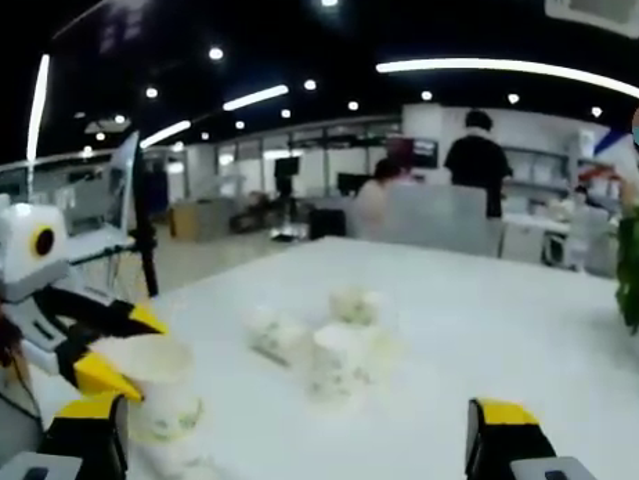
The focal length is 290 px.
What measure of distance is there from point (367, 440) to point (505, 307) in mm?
483

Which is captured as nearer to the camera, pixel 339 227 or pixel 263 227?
pixel 339 227

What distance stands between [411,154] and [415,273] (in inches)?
97.29

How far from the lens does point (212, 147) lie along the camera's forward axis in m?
5.474

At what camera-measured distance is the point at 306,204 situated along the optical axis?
17.585 feet

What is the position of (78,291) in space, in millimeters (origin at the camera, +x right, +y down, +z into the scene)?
(-205, 38, 185)

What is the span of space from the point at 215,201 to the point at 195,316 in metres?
5.044

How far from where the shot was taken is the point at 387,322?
400 mm

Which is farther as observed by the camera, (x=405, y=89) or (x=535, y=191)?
(x=405, y=89)

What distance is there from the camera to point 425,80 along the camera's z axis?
414.6 centimetres

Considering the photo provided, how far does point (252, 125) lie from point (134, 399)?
6001 mm

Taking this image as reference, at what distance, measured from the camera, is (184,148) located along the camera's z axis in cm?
534.4

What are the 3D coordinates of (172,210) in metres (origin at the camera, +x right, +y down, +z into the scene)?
(-2.808, -0.617, 5.142)

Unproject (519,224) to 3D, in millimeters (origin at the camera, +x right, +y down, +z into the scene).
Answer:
(1865, -193, 2280)

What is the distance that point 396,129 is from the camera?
5038 millimetres

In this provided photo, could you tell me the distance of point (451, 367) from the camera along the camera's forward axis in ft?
1.203

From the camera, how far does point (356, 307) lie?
43.2 cm

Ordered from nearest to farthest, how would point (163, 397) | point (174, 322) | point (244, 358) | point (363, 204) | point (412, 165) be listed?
point (163, 397) → point (244, 358) → point (174, 322) → point (363, 204) → point (412, 165)

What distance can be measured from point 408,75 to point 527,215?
9.414ft

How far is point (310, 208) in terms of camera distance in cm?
520.7

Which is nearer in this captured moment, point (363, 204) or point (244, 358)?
point (244, 358)

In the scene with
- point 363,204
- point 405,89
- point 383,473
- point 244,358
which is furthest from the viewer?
point 405,89

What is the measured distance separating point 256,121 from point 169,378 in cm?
599.8
